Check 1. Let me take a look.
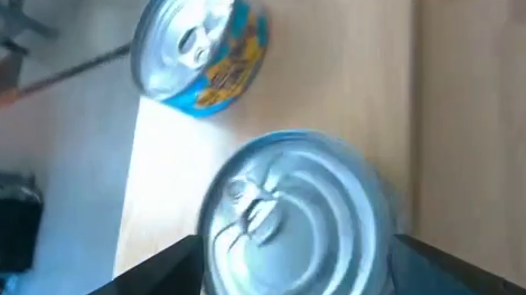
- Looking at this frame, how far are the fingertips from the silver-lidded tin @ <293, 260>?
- 2.4 cm
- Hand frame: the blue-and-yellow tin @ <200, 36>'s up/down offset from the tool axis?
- 6.6 cm up
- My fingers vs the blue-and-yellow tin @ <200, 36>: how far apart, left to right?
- 4.5 cm left
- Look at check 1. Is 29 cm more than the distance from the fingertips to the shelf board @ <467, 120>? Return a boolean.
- true
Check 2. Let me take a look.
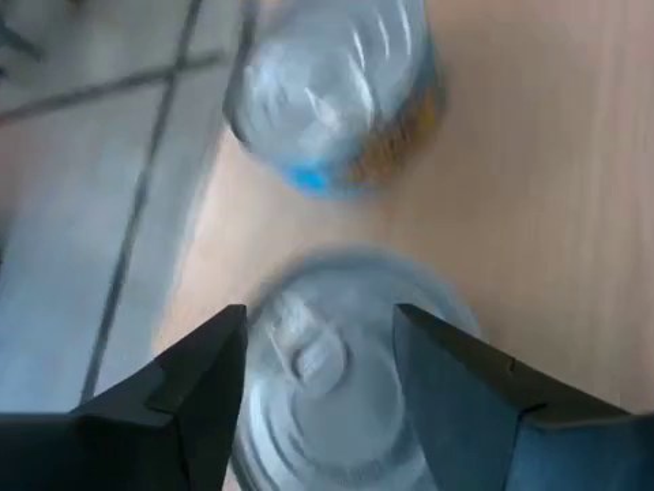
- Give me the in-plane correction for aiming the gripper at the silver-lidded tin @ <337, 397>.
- 0.5 cm right and 2.8 cm down
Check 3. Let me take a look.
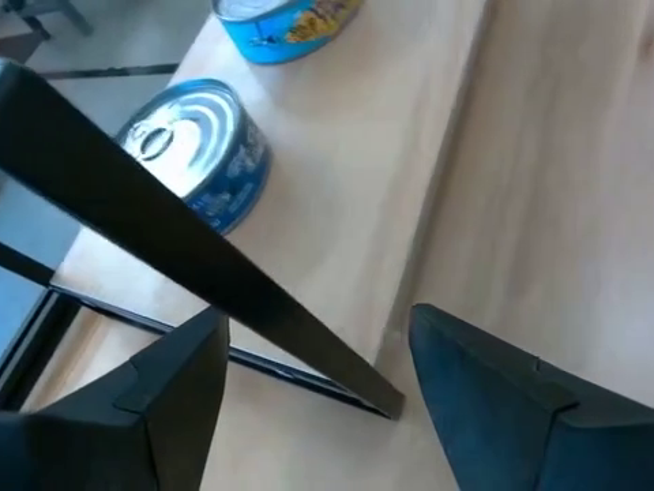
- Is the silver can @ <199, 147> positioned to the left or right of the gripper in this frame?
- left
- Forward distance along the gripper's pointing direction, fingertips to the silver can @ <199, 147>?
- 11.1 cm
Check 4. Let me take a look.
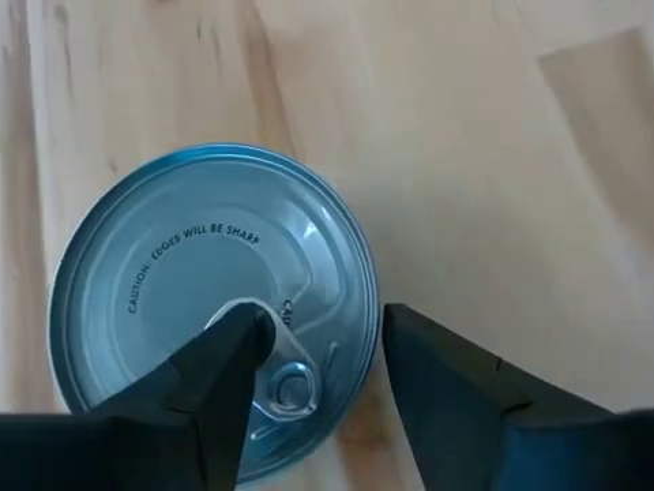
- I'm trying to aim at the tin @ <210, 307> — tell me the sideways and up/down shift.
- 2.9 cm left and 0.3 cm up
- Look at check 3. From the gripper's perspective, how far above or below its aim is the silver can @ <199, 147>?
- 3.0 cm up
